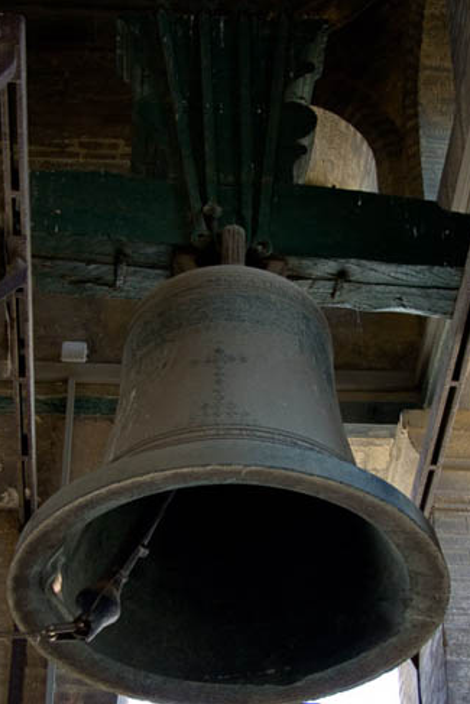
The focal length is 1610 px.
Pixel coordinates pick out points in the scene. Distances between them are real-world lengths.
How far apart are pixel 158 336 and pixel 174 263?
1.19m

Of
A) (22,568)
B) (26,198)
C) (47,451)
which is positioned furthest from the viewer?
(47,451)

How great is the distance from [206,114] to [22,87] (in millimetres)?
816

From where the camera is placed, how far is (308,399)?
4740mm

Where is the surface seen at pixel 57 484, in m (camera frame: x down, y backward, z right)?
(0.76, -9.18, -1.02)

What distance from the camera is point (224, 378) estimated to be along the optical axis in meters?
4.67

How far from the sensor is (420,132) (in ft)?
35.0

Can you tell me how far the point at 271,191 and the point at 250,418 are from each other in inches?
89.5

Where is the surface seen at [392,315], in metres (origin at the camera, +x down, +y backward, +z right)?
(-0.23, -10.18, 0.99)

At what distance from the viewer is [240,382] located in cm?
465

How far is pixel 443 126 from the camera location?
1076 cm

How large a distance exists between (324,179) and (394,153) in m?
1.21

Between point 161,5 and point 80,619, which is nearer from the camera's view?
point 80,619

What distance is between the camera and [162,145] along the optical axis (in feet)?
23.1

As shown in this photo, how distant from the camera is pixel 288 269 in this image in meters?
6.62

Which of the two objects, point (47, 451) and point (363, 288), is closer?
point (363, 288)

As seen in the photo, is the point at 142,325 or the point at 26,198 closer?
the point at 142,325

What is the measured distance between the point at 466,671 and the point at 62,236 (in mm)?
3569

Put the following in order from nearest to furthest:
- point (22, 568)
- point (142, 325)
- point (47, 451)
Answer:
point (22, 568) → point (142, 325) → point (47, 451)

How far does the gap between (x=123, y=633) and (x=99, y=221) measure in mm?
2318

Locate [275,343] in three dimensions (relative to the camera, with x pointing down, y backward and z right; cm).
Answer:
(-3, -494, 12)

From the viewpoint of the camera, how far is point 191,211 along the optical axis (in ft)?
21.2

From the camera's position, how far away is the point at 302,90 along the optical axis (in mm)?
7200
